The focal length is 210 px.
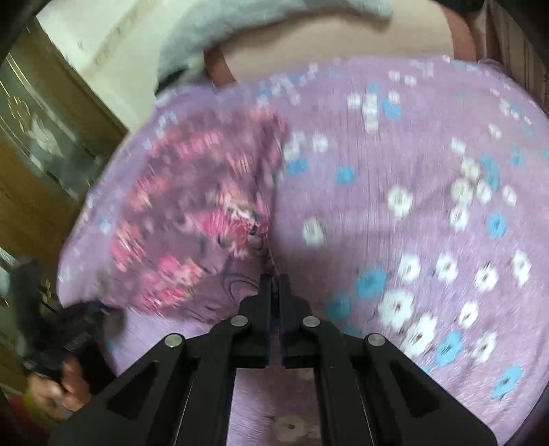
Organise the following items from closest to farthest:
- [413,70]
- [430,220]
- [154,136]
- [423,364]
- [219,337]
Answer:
1. [219,337]
2. [423,364]
3. [430,220]
4. [413,70]
5. [154,136]

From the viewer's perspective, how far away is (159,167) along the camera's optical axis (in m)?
0.249

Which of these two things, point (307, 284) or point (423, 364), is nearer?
point (423, 364)

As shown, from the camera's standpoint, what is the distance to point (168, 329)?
17.3 cm

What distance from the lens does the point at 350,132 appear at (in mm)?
223

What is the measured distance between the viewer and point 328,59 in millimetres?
383

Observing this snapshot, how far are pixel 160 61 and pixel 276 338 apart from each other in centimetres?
71.9

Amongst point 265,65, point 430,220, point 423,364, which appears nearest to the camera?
point 423,364

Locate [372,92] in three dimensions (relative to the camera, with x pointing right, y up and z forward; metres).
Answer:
(0.151, 0.203, 0.248)

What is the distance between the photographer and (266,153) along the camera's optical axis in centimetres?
20.2

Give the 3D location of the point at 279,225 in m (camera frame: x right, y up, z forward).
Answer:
(0.006, 0.001, 0.192)

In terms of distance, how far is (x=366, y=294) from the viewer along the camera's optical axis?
130 millimetres

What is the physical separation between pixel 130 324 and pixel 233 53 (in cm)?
64.1

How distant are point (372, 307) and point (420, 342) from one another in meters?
0.045

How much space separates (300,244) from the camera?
17.4cm

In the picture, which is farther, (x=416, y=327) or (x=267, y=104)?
(x=267, y=104)

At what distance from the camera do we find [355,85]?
0.272 meters

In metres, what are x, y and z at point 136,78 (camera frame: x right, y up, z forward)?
(-0.750, 0.814, 0.759)

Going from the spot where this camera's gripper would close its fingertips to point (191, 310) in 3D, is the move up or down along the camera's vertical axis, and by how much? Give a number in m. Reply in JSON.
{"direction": "down", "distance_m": 0.031}

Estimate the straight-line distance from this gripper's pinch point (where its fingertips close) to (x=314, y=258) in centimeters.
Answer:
4.7

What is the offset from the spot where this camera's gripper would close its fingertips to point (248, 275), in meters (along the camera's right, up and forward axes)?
(-0.019, 0.000, 0.026)

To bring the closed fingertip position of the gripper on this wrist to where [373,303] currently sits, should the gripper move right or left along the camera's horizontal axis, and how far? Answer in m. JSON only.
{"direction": "right", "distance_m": 0.067}

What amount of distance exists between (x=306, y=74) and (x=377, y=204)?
1.177 feet

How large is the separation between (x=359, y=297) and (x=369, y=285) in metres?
0.011

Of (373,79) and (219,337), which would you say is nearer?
(219,337)

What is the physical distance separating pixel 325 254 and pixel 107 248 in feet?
1.239

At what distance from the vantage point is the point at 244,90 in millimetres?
436
